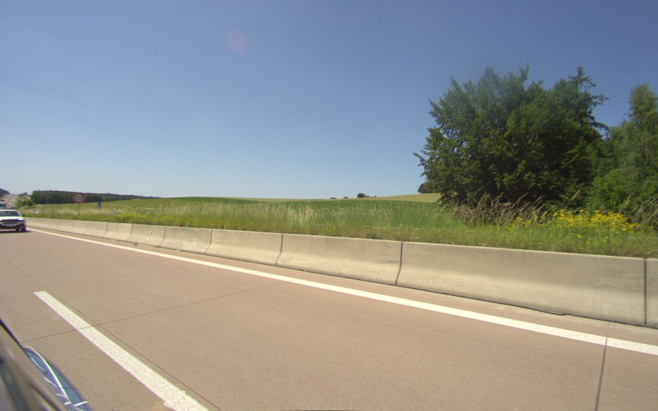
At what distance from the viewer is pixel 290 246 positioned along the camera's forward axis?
866 cm

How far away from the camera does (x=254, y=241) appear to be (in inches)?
382

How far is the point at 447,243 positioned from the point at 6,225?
3249 centimetres

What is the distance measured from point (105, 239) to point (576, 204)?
3685 cm

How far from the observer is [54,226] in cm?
2647

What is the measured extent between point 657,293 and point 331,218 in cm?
729

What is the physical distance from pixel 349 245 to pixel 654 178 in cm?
3313

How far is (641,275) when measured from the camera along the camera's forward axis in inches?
174

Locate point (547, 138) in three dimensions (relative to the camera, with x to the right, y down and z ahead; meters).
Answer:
(24.08, -6.93, 36.87)

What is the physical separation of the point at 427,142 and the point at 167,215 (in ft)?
119

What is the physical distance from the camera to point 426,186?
40.3 m

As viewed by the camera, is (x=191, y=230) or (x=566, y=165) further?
(x=566, y=165)

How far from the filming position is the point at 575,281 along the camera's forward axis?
4.80m

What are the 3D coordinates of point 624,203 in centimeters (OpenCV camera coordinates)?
(2434, -3, 2770)

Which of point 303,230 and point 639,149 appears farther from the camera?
point 639,149

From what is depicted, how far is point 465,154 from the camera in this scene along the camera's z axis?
39655 mm

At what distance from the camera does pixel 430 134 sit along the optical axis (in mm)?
39869

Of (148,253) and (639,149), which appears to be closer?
(148,253)

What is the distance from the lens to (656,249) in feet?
14.8

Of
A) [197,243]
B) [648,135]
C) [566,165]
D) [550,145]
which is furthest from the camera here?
[550,145]

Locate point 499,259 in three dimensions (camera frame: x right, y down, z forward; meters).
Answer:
(2.83, 0.86, 5.50)

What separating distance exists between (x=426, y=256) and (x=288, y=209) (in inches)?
208

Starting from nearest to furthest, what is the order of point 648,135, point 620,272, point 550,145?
point 620,272 < point 648,135 < point 550,145
